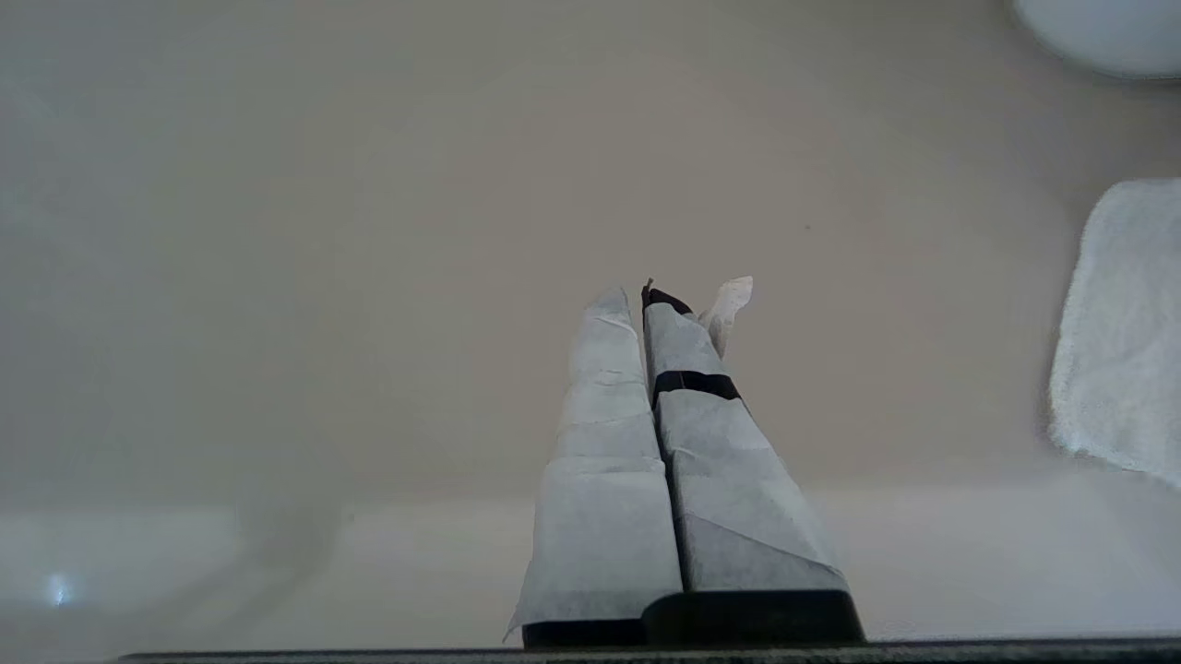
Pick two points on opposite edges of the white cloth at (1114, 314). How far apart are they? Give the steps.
Actual span: about 12.7 cm
Edge pixels: (1114, 184), (1114, 465)
Span in pixels = 465 - 184 = 281 px
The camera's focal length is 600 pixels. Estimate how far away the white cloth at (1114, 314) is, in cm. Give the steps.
Depth = focal length * actual span / span in pixels = 600 * 12.7 / 281 = 27.1 cm
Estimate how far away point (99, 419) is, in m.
0.255
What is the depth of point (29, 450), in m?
0.253
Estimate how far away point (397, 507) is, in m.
0.244
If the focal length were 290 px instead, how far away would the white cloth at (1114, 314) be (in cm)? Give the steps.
Depth = focal length * actual span / span in pixels = 290 * 12.7 / 281 = 13.1 cm
